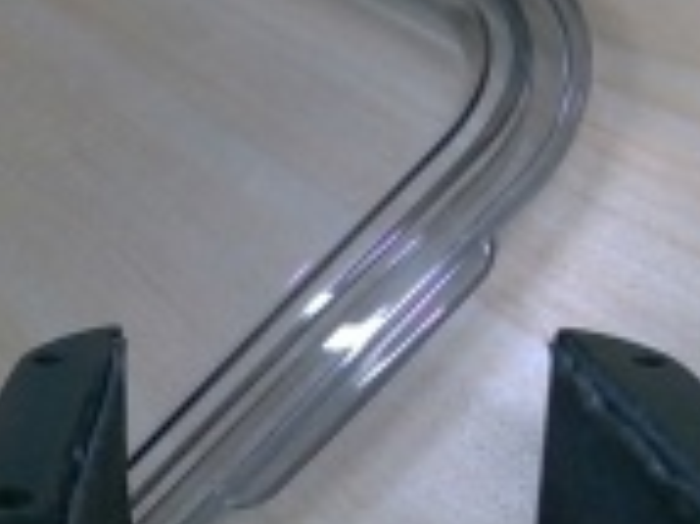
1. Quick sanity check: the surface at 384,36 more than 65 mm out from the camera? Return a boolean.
True
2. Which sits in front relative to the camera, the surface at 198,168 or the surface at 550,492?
The surface at 550,492
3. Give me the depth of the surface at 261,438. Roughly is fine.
128 mm
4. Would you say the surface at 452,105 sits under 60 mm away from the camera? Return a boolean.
False
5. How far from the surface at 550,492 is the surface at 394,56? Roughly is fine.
76 mm
